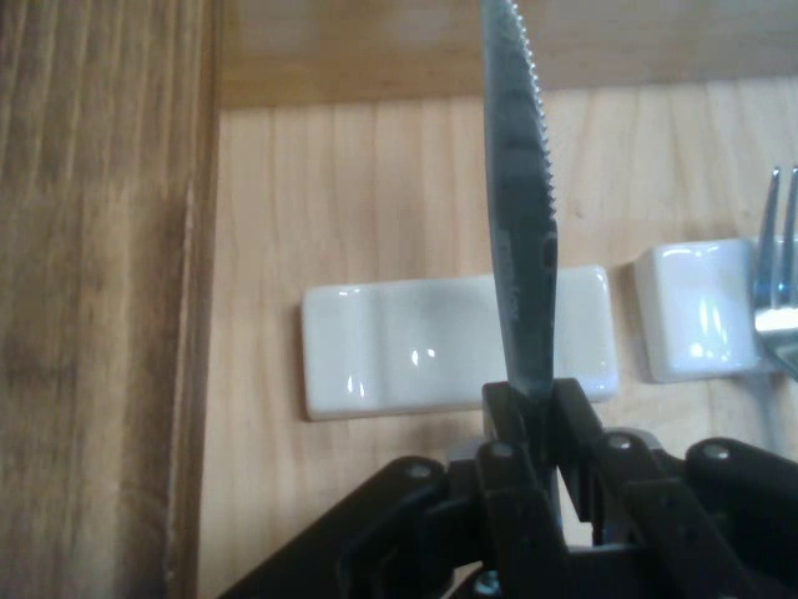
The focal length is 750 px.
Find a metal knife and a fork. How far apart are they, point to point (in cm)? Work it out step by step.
Metal knife: at (516, 152), depth ≈ 15.3 cm
Fork: at (774, 271), depth ≈ 24.2 cm
Difference in the image plane ≈ 9.8 cm
Depth difference = 24.2 - 15.3 = 8.9 cm
Total distance = sqrt(difference in the image plane^2 + depth difference^2) = sqrt(9.8^2 + 8.9^2) = 13.2 cm
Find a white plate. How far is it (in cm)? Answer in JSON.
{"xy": [400, 346], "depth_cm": 24.8}
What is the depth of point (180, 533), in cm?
15.2
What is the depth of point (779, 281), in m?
0.241
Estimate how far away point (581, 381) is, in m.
0.245
